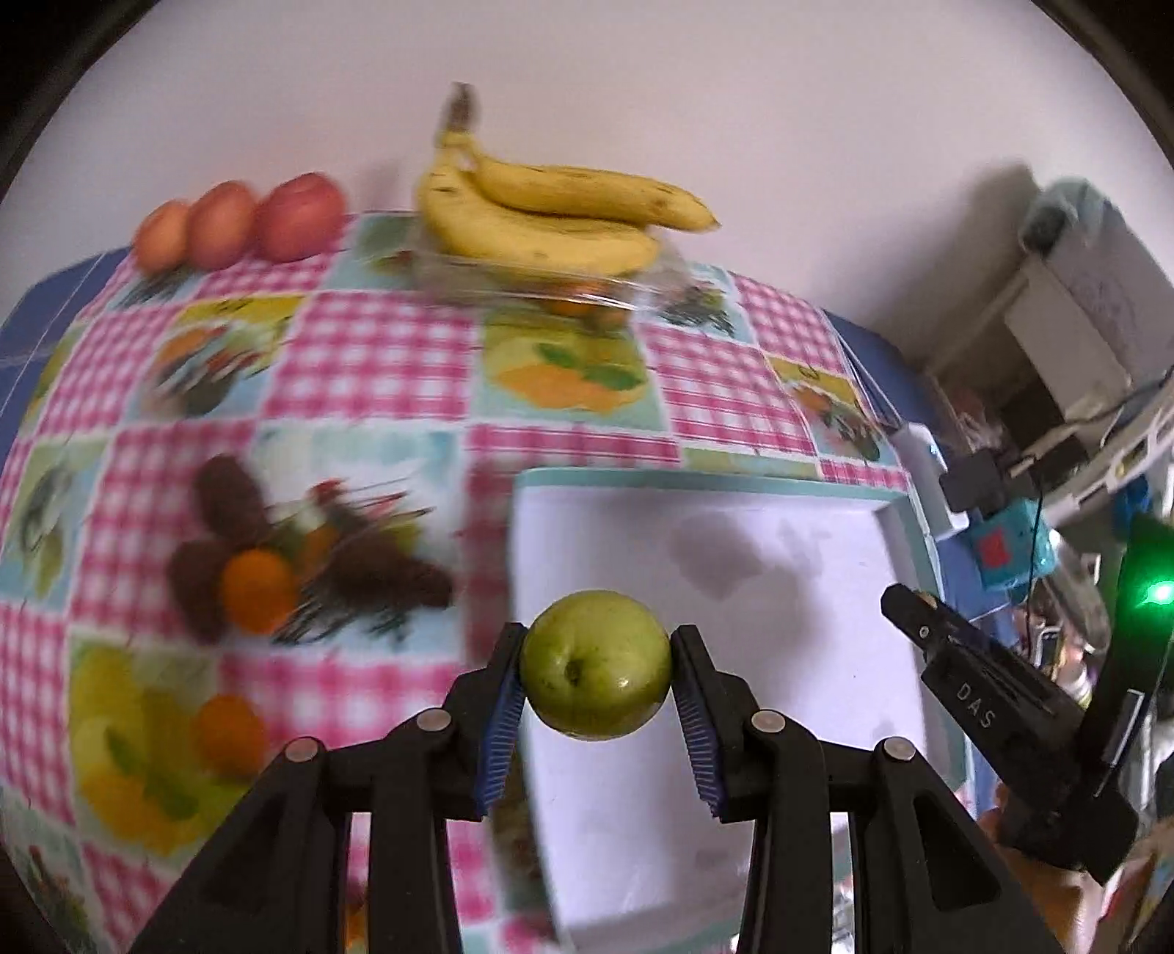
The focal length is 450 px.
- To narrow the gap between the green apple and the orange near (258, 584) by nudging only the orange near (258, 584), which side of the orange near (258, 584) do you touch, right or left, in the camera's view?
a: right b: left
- b
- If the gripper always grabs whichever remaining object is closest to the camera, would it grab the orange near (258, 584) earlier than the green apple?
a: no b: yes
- a
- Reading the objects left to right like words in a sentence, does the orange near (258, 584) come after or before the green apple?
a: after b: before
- b
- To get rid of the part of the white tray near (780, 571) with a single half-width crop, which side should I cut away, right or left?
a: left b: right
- b
